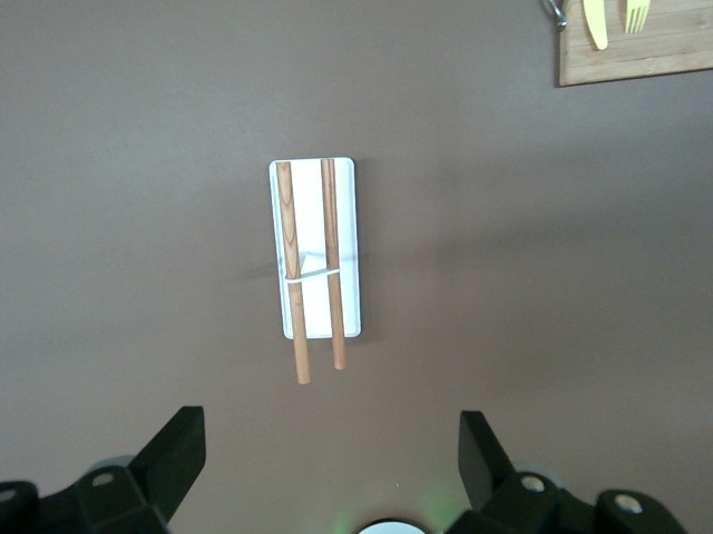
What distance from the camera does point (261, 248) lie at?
22.33 inches

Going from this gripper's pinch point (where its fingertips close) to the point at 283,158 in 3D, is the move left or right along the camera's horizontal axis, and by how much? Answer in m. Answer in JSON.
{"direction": "left", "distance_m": 0.085}

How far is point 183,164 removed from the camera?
537mm

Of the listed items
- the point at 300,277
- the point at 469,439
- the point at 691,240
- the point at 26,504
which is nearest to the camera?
the point at 26,504

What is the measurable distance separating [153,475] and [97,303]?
1.822 feet

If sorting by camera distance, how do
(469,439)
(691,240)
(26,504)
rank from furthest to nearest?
(691,240), (469,439), (26,504)

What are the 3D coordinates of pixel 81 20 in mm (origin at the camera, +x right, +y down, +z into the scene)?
(-320, -290, 494)

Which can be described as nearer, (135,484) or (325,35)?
(135,484)

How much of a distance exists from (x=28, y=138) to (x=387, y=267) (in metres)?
0.474

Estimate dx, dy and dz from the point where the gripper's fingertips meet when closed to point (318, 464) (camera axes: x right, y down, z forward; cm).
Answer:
(-5.3, 23.2, 49.0)

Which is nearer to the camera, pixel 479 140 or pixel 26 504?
pixel 26 504

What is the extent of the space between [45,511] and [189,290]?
1.651ft

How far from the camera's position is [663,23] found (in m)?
0.498

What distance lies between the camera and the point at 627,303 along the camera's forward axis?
0.595 meters

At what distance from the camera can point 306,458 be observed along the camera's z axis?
2.139 feet

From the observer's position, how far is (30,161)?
1.748ft

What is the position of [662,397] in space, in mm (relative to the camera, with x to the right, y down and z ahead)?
(448, 187, 634)

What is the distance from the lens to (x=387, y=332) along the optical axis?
601mm

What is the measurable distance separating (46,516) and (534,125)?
573 mm

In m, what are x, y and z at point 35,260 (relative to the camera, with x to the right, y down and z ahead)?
(-0.429, -0.014, 0.565)

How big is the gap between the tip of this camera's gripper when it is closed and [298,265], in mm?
292

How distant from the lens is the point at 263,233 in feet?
1.844

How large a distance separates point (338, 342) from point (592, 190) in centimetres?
37.9

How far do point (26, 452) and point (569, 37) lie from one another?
93.0cm

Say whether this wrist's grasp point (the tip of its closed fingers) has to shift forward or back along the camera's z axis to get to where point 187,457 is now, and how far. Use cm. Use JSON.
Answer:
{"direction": "back", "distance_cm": 2.6}

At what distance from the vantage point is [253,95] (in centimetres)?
51.8

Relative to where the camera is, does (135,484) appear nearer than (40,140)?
Yes
